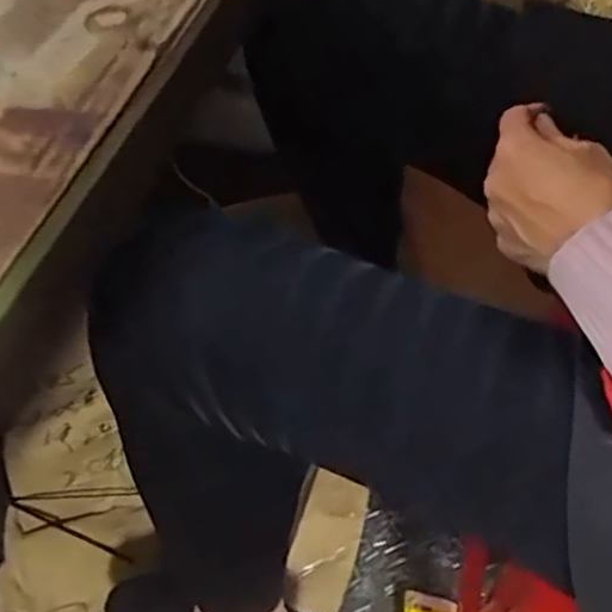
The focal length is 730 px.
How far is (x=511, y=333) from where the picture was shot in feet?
1.172

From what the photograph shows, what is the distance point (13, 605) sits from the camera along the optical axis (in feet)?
3.033

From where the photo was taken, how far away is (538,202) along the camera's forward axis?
367 mm

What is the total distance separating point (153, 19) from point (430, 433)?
0.837ft

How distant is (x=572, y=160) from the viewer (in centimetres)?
36.5

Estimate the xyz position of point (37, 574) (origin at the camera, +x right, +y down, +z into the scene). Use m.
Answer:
(-0.320, 0.321, 0.938)

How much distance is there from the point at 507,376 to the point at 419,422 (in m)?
0.048

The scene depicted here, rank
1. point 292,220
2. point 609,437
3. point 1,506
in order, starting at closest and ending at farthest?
1. point 609,437
2. point 292,220
3. point 1,506

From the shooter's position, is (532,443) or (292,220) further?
(292,220)

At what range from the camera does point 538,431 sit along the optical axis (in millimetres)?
334

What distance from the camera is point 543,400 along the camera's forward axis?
0.335 m

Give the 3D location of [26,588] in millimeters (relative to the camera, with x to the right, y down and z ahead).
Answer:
(-327, 333, 925)

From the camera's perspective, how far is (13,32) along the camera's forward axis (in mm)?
386

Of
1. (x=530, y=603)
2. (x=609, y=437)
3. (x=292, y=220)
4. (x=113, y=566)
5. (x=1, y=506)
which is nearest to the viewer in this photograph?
(x=609, y=437)

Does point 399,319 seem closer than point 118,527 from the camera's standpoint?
Yes

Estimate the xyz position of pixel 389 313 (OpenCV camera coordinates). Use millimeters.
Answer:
(41, 3, 353)

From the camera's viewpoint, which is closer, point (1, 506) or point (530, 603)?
point (530, 603)

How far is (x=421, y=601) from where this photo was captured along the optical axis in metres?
0.860

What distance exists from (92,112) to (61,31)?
68 millimetres

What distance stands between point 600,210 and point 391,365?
131mm

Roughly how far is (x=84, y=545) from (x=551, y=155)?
2.643ft

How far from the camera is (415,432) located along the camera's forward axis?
1.108 ft

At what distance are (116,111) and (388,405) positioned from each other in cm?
18.6
